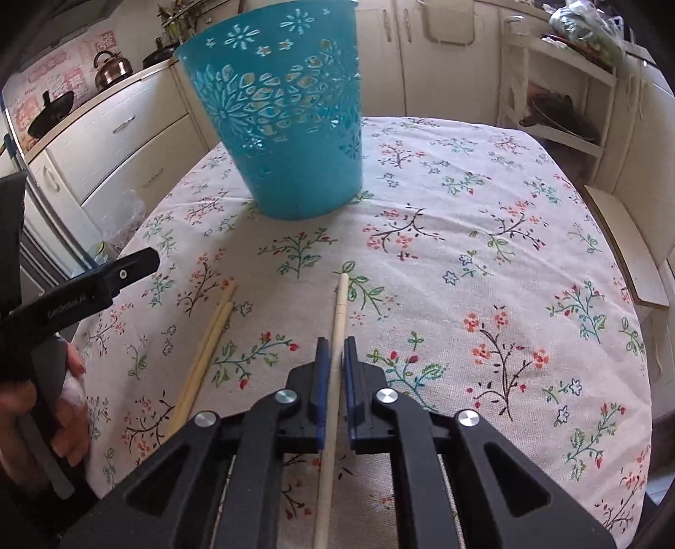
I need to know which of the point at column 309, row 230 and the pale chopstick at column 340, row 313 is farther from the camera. point at column 309, row 230
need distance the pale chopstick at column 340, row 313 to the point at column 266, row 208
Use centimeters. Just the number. 11.5
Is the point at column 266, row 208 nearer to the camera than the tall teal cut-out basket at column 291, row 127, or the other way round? tall teal cut-out basket at column 291, row 127
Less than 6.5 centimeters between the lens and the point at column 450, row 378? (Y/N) N
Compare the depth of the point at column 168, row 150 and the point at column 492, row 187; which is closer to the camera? point at column 492, row 187
